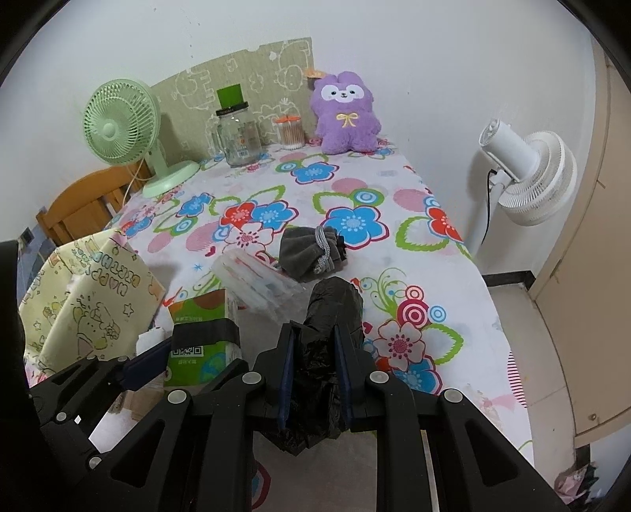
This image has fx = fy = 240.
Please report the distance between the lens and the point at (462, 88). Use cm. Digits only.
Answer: 41.9
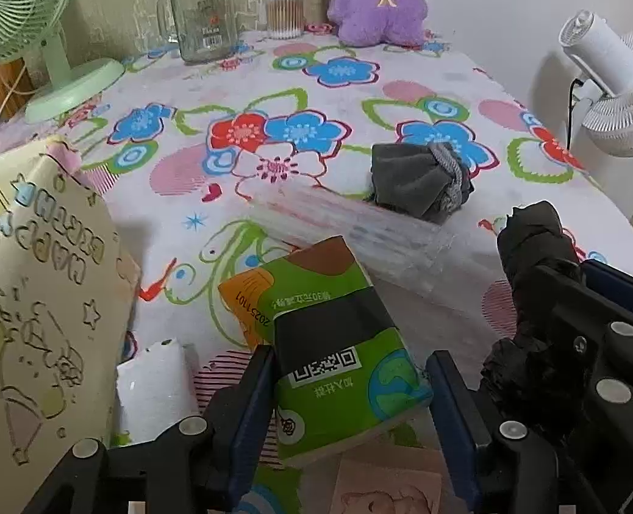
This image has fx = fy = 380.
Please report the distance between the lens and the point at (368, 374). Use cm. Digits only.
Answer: 11.1
